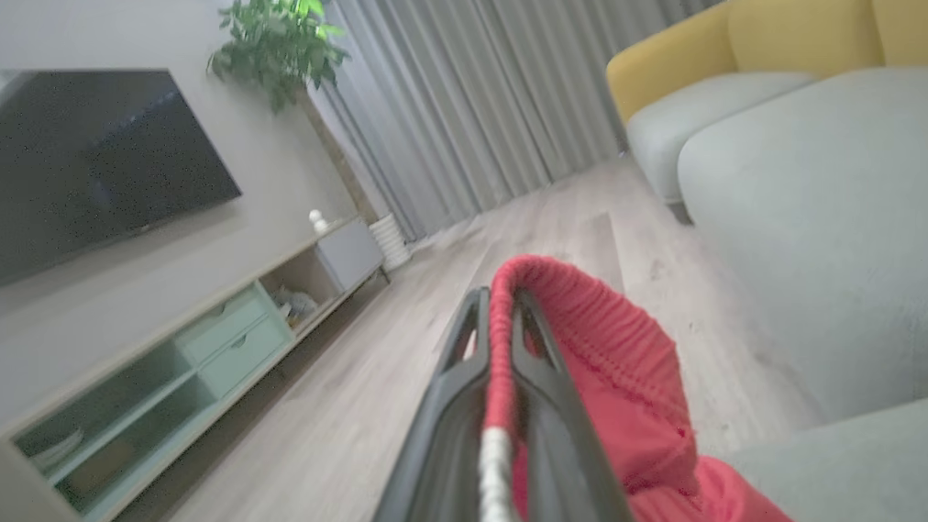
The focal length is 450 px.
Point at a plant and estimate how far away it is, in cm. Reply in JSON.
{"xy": [278, 35], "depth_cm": 260.5}
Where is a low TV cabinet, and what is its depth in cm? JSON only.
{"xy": [186, 374], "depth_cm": 159.5}
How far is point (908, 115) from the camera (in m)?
0.72
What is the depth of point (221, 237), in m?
2.31
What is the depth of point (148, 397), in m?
1.54
